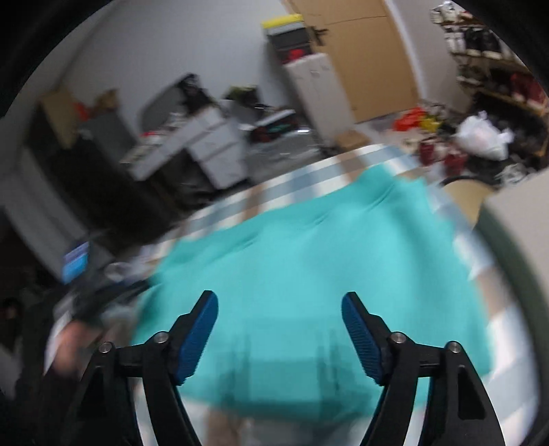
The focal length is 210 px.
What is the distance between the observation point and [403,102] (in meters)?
1.389

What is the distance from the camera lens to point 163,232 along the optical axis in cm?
175.2

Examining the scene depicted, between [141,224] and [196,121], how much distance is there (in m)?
1.113

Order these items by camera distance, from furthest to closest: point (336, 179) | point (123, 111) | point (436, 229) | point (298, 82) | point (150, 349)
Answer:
point (123, 111), point (298, 82), point (336, 179), point (436, 229), point (150, 349)

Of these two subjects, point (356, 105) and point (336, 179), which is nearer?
point (336, 179)

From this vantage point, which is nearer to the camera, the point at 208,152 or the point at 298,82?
the point at 298,82

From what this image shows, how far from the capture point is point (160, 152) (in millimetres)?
1268

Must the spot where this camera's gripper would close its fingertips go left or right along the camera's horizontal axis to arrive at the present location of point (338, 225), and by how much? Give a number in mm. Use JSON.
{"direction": "right", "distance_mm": 64}

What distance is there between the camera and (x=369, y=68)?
47.31 inches

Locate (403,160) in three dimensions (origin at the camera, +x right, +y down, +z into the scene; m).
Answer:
(0.249, -0.151, 0.351)

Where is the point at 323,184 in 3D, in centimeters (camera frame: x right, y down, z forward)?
(8.8, -10.1, 40.2)

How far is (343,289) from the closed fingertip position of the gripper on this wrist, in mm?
74

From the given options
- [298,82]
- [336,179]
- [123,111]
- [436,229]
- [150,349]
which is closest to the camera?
[150,349]

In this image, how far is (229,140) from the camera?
1281 millimetres

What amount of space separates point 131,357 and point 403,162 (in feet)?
1.522

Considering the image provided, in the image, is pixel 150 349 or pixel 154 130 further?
pixel 154 130

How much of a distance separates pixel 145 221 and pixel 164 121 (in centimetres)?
91.1

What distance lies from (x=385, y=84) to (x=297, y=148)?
1.159 metres

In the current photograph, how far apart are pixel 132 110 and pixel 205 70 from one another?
30.70 inches

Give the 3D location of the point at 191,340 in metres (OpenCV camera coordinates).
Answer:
(-0.037, 0.044, 0.076)

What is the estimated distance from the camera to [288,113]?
3.221ft

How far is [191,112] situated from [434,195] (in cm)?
145.5

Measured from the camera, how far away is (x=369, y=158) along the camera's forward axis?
403 millimetres

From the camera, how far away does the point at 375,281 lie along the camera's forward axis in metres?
0.168

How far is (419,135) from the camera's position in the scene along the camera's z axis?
1.032 metres

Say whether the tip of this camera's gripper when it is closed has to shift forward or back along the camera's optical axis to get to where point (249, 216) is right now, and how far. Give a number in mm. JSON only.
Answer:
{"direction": "forward", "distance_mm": 300}

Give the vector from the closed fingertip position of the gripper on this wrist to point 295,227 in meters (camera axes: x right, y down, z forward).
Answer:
(0.019, -0.046, 0.125)
